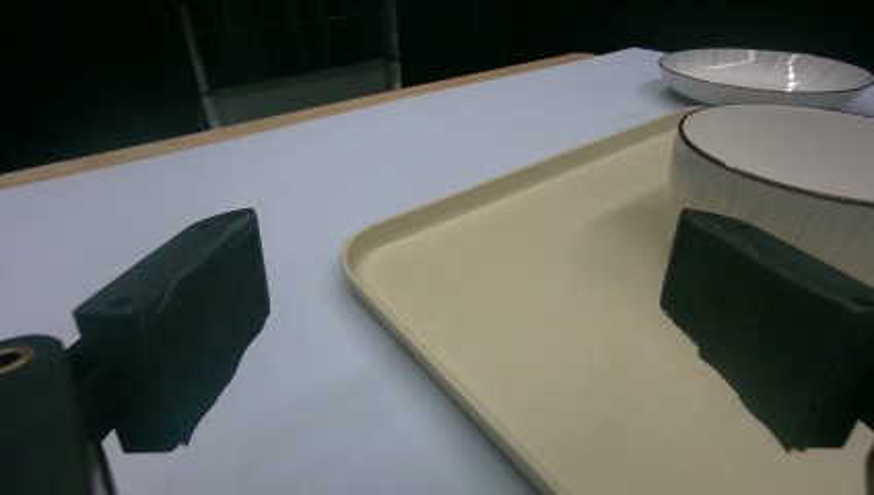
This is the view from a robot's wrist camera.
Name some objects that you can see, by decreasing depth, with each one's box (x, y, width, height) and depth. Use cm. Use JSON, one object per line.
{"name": "white bowl", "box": [660, 50, 214, 57], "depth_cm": 48.8}
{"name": "beige tray", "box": [342, 111, 532, 384], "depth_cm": 21.6}

